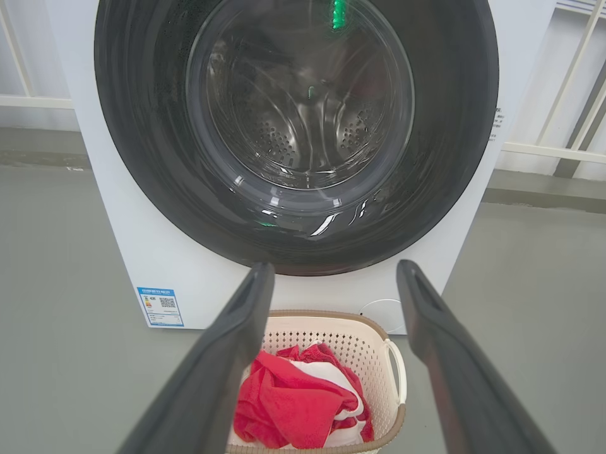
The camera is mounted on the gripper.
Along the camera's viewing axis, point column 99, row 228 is 0.94 metres out.
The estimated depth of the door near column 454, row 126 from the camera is 0.34 metres.
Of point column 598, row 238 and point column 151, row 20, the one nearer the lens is point column 151, row 20.
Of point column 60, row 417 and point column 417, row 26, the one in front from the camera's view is point column 417, row 26.
